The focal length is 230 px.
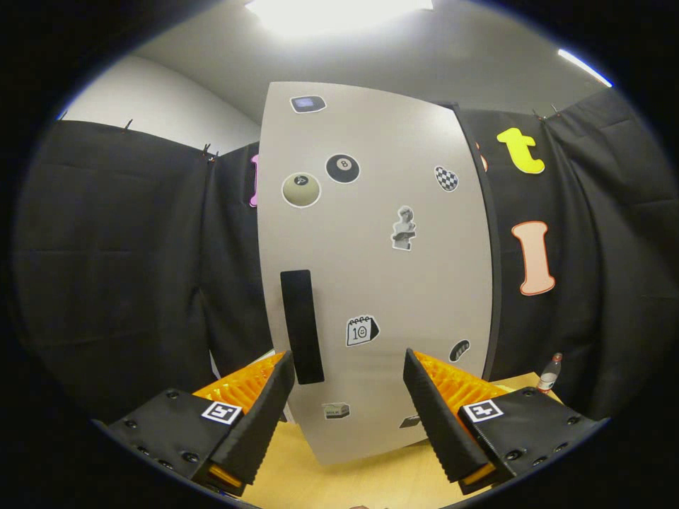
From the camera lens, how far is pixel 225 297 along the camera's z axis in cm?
86.0

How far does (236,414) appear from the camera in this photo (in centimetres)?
6.1

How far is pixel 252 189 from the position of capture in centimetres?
88.2

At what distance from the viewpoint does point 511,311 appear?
1.900ft

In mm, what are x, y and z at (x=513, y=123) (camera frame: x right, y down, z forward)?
(668, -610, 562)

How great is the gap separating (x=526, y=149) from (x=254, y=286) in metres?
1.21

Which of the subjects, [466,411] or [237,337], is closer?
[466,411]

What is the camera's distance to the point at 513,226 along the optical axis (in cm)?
58.6

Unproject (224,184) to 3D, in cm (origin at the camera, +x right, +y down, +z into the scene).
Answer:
(-52.0, -36.2, 91.2)

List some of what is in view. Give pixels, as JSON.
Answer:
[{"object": "slim black vertical handle", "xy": [302, 326]}, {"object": "light wooden table", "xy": [346, 481]}, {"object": "tall pale shoe cabinet door", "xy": [382, 283]}, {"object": "small bottle", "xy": [549, 373]}]

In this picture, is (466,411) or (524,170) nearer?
(466,411)

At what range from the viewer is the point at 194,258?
34.01 inches

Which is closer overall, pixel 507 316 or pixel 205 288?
pixel 507 316

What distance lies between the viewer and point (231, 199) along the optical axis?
898 mm

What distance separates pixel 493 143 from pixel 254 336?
1231 mm

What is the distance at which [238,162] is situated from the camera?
0.91m

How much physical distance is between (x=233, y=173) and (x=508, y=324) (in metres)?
1.28

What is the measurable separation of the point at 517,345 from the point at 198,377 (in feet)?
4.11
